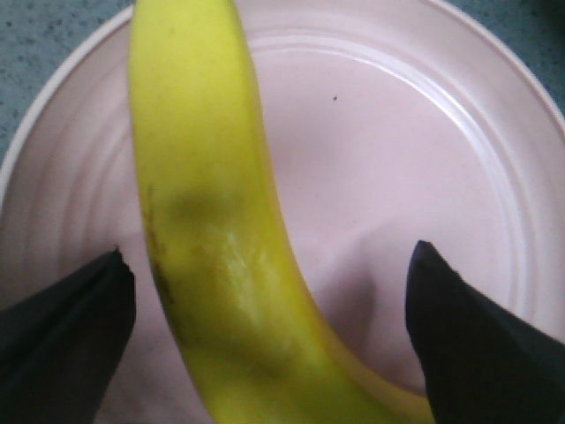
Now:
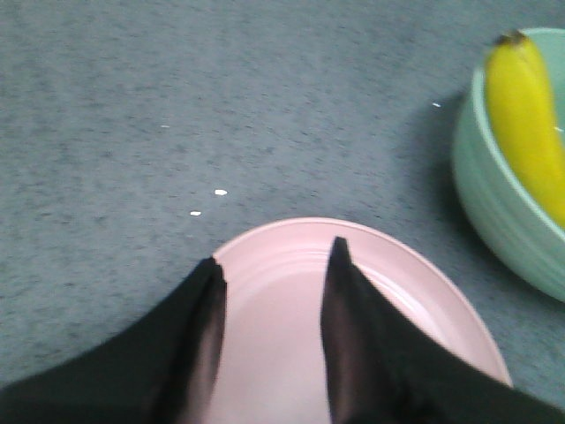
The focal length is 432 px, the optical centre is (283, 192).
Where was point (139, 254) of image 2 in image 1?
[29, 50]
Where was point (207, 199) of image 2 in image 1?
out of view
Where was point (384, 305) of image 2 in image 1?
on the gripper
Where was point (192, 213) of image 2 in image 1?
out of view
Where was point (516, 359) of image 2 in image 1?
out of view
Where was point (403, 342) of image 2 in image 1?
on the gripper
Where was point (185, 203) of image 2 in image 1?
out of view
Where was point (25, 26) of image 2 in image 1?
out of view
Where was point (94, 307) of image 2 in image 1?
out of view
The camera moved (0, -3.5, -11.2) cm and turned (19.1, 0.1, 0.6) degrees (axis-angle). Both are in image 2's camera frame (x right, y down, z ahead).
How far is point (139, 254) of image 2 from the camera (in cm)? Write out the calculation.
Match in image 1: (29, 50)
Lens distortion: small
Without the rotation = (29, 50) rotated by (-19.1, -0.1, -0.6) degrees = (40, 201)
Shift in x = 40 - 139 = -99 px
Pixels from centre = 40 - 283 = -243 px
Depth = (focal length × move right - pixels from centre × move ahead) / shift = (432 × 0 - (-243) × (-11.2)) / (-99) = (0 - 2721.6) / (-99) = -2721.6 / (-99) = 27.5 cm
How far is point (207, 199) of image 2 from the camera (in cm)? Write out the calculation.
Match in image 1: out of view, so can't triangulate
Depth ≈ 30.1 cm
